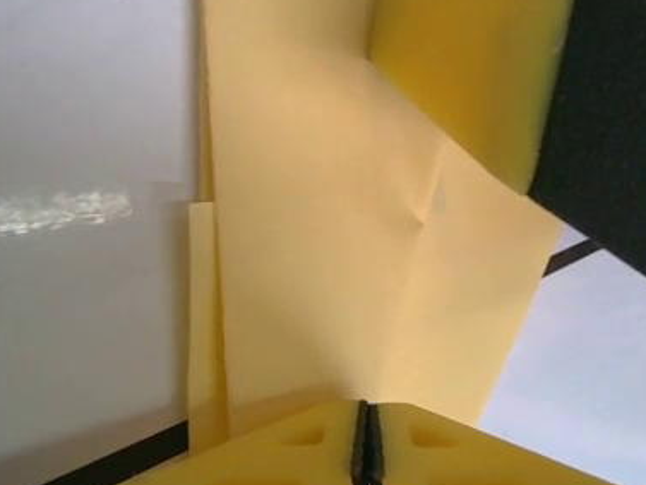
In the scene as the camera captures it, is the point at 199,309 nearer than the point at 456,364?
Yes

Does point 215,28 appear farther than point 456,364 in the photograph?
No

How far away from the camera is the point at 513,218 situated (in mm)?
138

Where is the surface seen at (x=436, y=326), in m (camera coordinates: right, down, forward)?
(0.021, 0.015, 0.124)

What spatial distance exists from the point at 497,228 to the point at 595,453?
0.232 feet

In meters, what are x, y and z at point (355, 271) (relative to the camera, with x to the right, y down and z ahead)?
(0.005, 0.005, 0.110)

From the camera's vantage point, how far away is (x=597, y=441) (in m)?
0.167

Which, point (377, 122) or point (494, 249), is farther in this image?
point (494, 249)

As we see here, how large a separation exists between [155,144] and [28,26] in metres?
0.020

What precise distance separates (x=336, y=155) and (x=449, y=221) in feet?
0.101

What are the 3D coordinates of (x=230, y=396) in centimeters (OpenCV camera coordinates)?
(-1.3, 2.1, 9.6)

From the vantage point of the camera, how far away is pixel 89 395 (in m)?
0.083

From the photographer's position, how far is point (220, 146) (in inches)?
3.63

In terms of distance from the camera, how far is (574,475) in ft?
0.233

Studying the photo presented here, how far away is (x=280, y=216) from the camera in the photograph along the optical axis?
0.326 feet

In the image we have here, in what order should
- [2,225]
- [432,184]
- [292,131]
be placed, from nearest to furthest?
[2,225]
[292,131]
[432,184]

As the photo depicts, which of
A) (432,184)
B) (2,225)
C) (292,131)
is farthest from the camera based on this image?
(432,184)

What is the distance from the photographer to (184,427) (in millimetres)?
92

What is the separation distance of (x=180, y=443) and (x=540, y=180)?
5.7 centimetres

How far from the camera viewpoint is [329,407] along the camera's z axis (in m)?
0.089

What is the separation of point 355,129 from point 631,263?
1.94 inches

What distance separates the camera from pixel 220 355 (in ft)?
0.310
